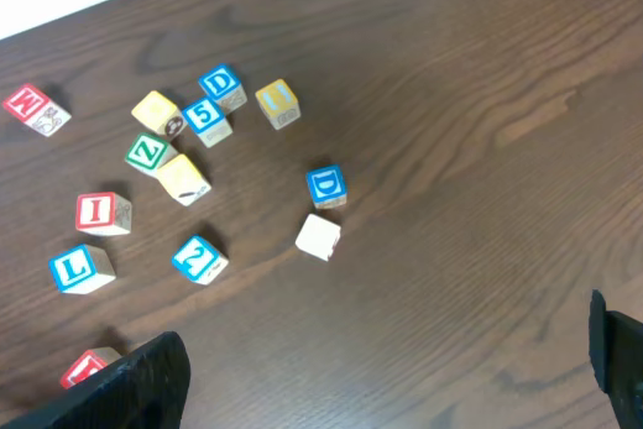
<question>Depth estimate for the pale yellow-faced cube at 278,104, please. (in millimetres)</question>
<answer>~390 mm</answer>
<question>What does the pale yellow-faced cube at 278,104 measure across, in millimetres?</question>
<answer>~34 mm</answer>
<question>Tell me if the blue-faced cube at 199,261 would slide into a 90 mm opening without touching the sides.</question>
<answer>Yep</answer>
